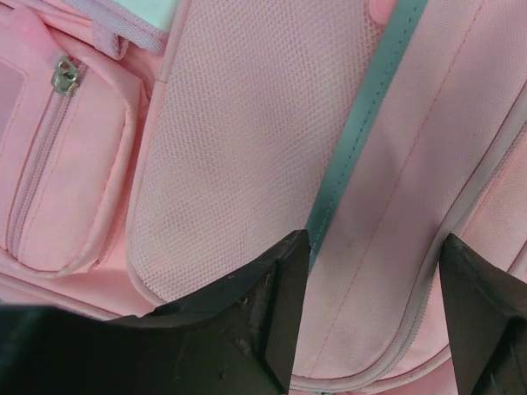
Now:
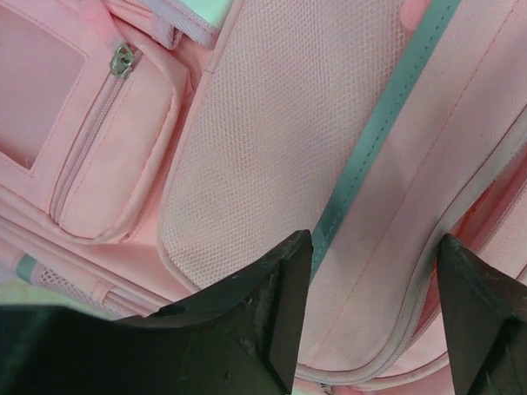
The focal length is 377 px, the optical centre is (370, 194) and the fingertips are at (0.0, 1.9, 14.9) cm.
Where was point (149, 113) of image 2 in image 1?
[102, 131]
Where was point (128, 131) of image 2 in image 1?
[82, 152]
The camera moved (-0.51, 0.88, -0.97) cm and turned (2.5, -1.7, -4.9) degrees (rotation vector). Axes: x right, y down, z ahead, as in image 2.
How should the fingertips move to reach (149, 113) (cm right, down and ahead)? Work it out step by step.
Match in image 1: (102, 131)
Lens distortion: small
With the camera's turn undone = (102, 131) rotated by (-2.5, 1.7, 4.9) degrees = (126, 127)
Parallax in x = 126 − 149 = -23 px
Pixels from centre = 126 − 370 = -244 px
Depth = (focal length × move right − pixels from centre × move ahead) / parallax = (377 × (-0.51) − (-244) × (-0.97)) / (-23) = (-192.27 − 236.68) / (-23) = -428.95 / (-23) = 18.6 cm
Right of the camera ≈ -11.0 cm
Down from the camera ≈ -4.1 cm
Offset = (right, down, depth) − fingertips = (-11.0, -4.1, 18.6) − (0.0, 1.9, 14.9) = (-11.0, -6.0, 3.7) cm
If I closed now, would that point be between the fingertips? no
